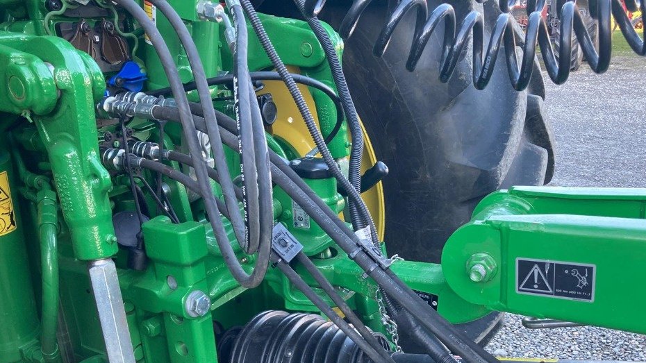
[request] What does the metal chain near 387,317 measure across?
[reply] roughly 0.02 m
[request] What would the green metal tube near 48,273 measure tip to tip?
[reply] roughly 0.35 m
[request] Planning a pinch grasp: is the green metal tube near 48,273 narrower than the 0.01 m finger gap?
[reply] no
[request] Along the viewing direction, how far away is the black hydraulic hose near 194,151?
[reply] roughly 2.04 m
